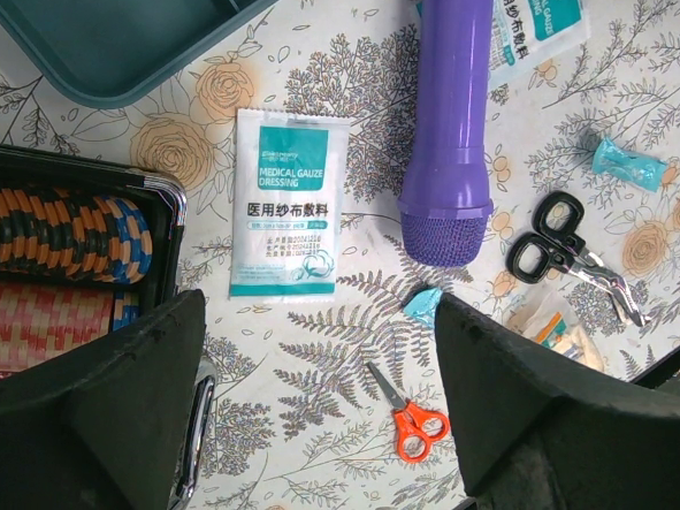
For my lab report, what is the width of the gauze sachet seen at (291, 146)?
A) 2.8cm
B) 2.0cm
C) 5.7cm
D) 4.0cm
C)
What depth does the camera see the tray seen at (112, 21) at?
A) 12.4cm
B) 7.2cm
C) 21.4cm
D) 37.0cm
C)
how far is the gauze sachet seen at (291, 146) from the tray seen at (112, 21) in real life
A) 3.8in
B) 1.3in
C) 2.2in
A)
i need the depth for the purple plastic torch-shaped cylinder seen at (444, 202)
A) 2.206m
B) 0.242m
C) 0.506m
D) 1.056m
B)
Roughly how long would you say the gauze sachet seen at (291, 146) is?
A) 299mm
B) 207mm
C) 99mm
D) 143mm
C)
